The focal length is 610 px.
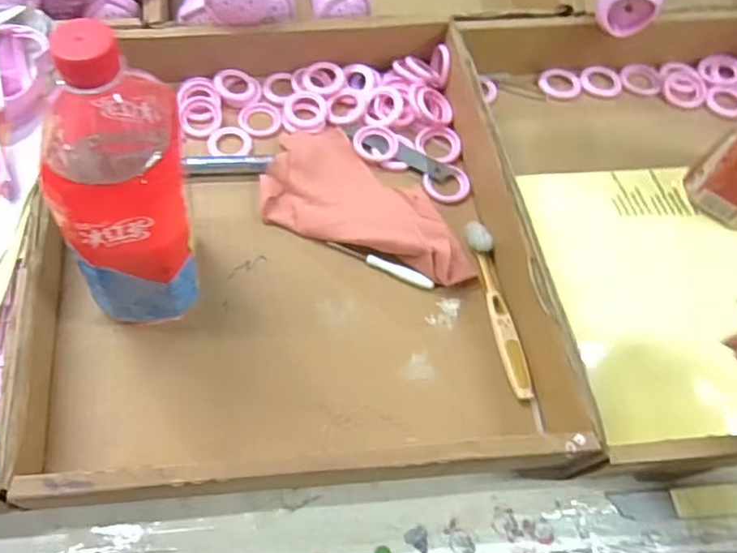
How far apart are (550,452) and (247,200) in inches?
10.95

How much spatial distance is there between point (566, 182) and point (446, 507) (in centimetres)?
28.1

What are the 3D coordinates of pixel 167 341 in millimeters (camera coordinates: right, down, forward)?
(-145, 47, 420)

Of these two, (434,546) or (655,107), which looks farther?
(655,107)

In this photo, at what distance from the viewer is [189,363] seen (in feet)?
1.367

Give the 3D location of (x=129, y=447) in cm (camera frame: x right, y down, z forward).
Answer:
(-15.6, 11.1, 37.9)

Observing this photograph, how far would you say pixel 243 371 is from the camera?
42.4 cm

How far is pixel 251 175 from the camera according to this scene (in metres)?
0.492

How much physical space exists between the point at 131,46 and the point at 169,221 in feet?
0.822

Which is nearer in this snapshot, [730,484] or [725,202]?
[730,484]

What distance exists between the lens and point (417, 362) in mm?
447

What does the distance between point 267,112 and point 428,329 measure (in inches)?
9.24

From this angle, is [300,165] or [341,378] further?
[300,165]

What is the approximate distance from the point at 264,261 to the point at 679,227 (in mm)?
330

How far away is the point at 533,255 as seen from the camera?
44.9cm

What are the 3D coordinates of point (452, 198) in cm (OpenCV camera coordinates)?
(6.3, -6.5, 52.1)

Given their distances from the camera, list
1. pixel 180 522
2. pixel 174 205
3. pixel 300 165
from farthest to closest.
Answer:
pixel 300 165 → pixel 180 522 → pixel 174 205

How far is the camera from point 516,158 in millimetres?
556

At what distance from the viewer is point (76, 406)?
0.382 m

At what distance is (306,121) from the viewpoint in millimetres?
528

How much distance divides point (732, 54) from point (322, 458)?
559 mm

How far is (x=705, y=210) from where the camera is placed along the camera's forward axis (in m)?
0.547

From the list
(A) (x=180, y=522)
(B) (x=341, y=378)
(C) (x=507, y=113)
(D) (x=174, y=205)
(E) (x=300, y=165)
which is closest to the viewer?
(D) (x=174, y=205)
